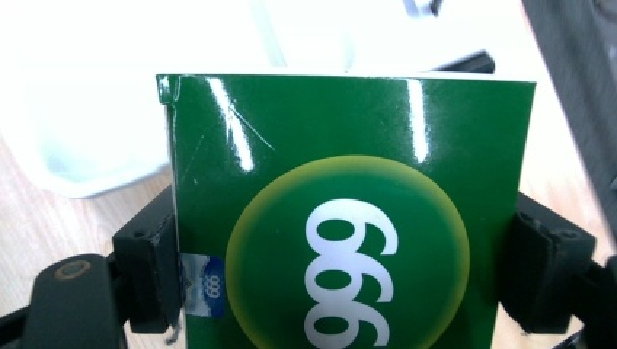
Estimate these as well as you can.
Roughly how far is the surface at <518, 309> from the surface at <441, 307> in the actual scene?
1.6 cm
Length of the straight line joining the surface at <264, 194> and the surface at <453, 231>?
4.3 cm
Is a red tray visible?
No
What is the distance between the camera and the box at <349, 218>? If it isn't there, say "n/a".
7.0 cm
